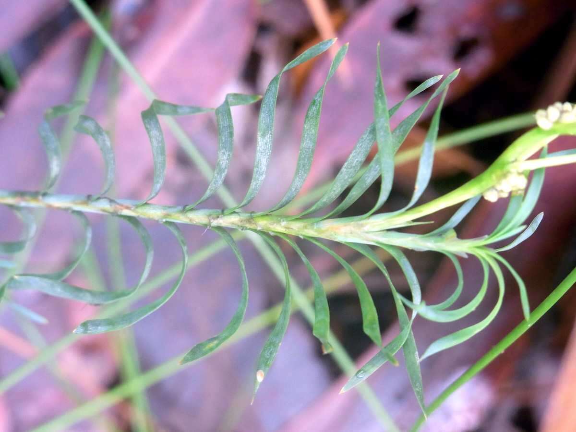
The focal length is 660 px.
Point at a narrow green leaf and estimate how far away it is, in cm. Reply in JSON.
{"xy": [383, 139], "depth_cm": 11.2}
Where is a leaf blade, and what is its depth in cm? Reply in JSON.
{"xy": [236, 316], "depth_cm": 13.1}
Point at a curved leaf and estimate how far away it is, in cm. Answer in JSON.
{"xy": [269, 122], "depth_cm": 12.9}
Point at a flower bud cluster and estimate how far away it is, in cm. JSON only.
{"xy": [507, 186], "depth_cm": 10.6}
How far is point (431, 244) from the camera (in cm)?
11.7
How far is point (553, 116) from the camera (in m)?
0.104
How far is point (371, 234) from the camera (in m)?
0.120
